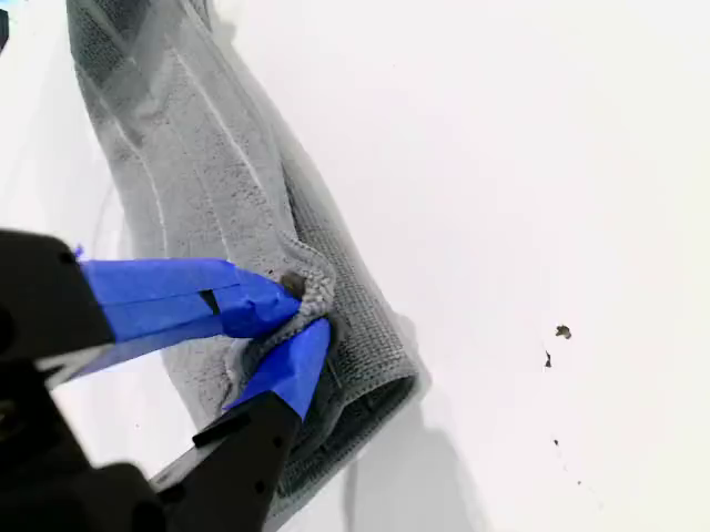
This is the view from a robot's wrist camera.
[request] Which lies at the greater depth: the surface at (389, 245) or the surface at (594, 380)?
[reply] The surface at (389, 245).
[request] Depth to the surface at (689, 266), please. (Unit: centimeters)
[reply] Approximately 12.0 centimeters.
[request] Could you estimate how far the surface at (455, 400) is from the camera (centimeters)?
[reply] Approximately 15.0 centimeters.
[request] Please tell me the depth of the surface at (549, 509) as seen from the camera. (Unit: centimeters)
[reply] Approximately 12.8 centimeters.
